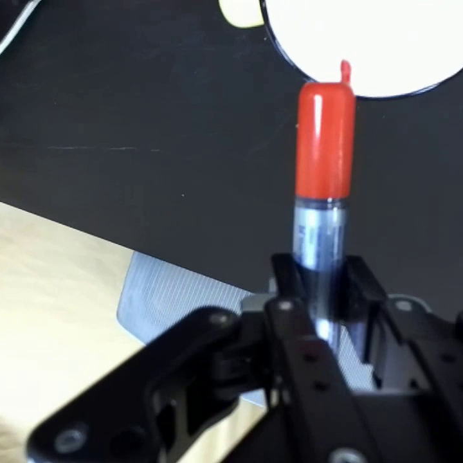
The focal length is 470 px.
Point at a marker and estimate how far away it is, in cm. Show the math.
Pixel: (325, 97)
Edges: (295, 203), (346, 206)
Apparent size = sqrt((346 - 295)^2 + (206 - 203)^2) = 51 px
Actual size: about 1.6 cm
Distance = focal length * actual size / apparent size = 470 * 1.6 / 51 = 14.7 cm
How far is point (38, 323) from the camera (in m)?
0.705
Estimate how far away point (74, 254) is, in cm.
74.2
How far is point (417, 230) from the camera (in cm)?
40.7
